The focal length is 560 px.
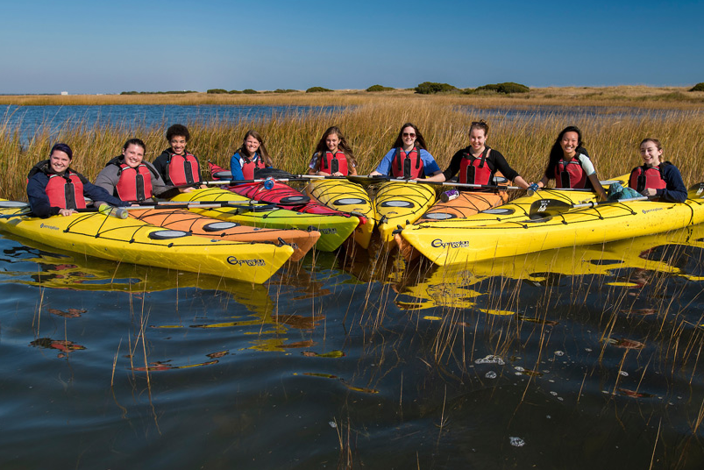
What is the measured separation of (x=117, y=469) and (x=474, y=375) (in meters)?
1.80

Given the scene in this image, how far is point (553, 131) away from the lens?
34.8 ft

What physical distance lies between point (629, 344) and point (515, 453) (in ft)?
4.72

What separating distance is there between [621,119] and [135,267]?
11082 mm

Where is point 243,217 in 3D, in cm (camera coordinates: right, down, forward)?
(-111, -17, 574)

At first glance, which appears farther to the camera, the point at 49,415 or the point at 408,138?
the point at 408,138

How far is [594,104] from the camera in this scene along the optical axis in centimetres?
2716

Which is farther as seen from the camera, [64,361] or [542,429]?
[64,361]

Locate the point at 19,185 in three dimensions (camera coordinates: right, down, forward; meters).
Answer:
(-4.89, -0.73, 8.36)

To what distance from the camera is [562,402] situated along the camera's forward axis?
2775mm

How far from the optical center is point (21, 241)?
19.2 ft

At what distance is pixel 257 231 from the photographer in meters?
4.83

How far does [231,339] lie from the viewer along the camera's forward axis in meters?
3.46

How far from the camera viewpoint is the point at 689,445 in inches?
94.8

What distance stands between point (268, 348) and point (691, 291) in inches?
131

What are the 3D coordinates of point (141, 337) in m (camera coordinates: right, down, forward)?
(-1.31, 0.64, 3.52)

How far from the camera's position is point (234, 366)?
3.10 meters

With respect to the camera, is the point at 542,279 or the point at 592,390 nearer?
the point at 592,390

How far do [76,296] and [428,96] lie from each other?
95.3 ft

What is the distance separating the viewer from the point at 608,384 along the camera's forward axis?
9.61 ft

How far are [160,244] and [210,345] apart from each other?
67.0 inches

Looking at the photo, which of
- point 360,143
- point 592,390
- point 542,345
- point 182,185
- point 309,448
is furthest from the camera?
point 360,143

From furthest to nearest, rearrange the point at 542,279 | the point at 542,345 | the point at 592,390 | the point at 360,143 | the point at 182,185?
the point at 360,143 > the point at 182,185 > the point at 542,279 > the point at 542,345 > the point at 592,390
